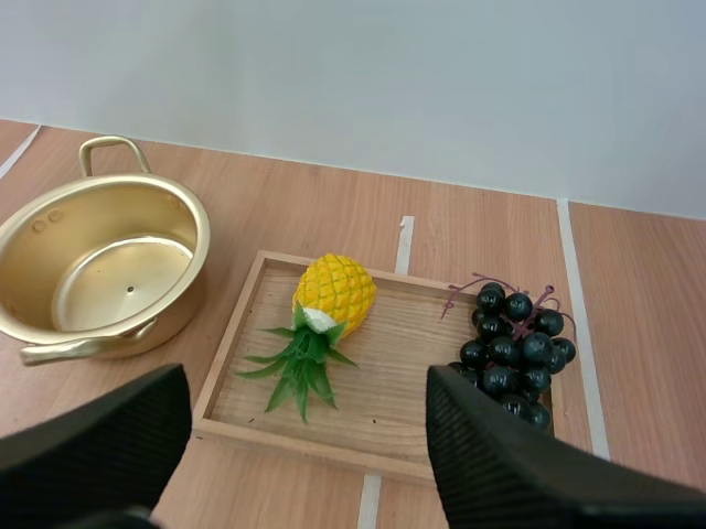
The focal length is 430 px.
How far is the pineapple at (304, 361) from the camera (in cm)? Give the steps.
Real size ≈ 12.2 cm
Opposite edges: (271, 410), (365, 272)
Size in the image = √((365 - 271)² + (410 - 272)²) = 167 px
Depth = focal length × real size / size in the image = 430 × 12.2 / 167 = 31.4 cm
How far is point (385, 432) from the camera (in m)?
0.31
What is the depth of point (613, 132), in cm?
39.4
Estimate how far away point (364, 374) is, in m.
0.34
